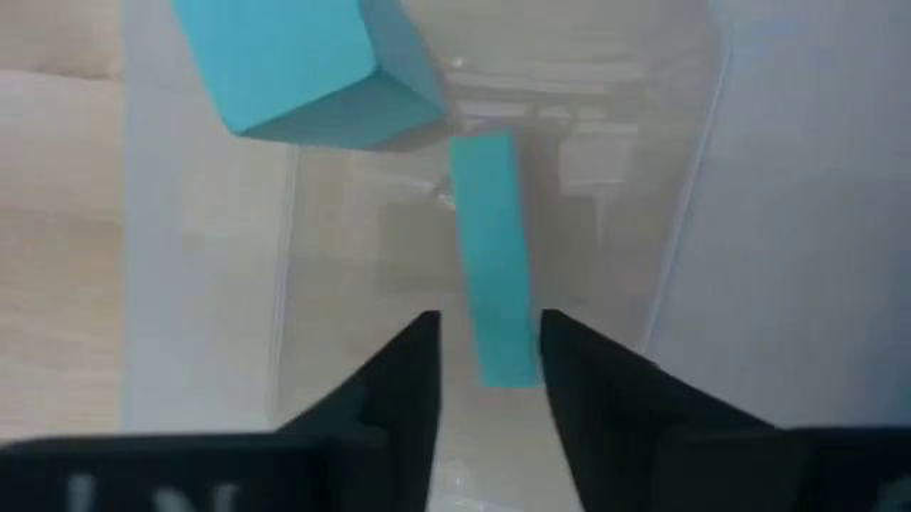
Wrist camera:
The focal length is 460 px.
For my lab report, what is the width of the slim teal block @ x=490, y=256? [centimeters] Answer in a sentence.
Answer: A gripper closing on the slim teal block @ x=490, y=256 needs an opening of about 1.6 centimetres.
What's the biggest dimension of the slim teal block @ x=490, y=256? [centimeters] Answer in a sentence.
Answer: The maximum extent of the slim teal block @ x=490, y=256 is roughly 6.2 centimetres.
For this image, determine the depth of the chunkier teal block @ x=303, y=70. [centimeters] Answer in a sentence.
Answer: From the look of it, the chunkier teal block @ x=303, y=70 is 7.0 centimetres from the camera.
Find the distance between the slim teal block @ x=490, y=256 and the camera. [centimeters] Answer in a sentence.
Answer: The slim teal block @ x=490, y=256 lies at roughly 11.2 centimetres from the camera.
